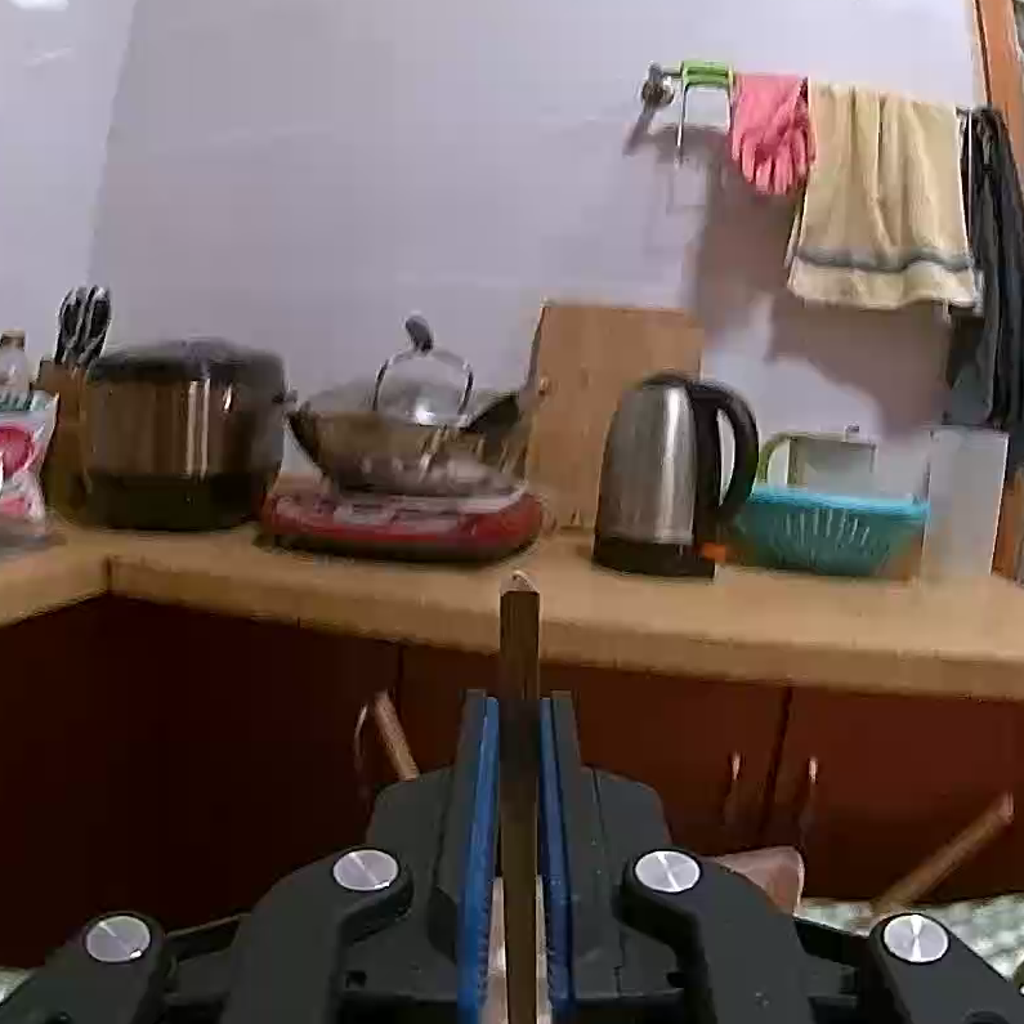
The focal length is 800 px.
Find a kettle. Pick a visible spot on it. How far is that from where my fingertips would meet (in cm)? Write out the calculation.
Where the fingertips would meet: pixel (519, 729), depth ≈ 13.1 cm
Kettle: pixel (665, 512), depth ≈ 88.7 cm
Ahead = object depth − fingertip depth = 88.7 − 13.1 = 75.6 cm
Right of the fingertips ≈ 16.3 cm
Down from the fingertips ≈ -4.6 cm
Distance = √(ahead² + right² + down²) = √(75.6² + 16.3² + (-4.6)²) = 77.5 cm
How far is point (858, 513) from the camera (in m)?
0.908
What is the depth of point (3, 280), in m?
1.172
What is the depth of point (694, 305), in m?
1.205
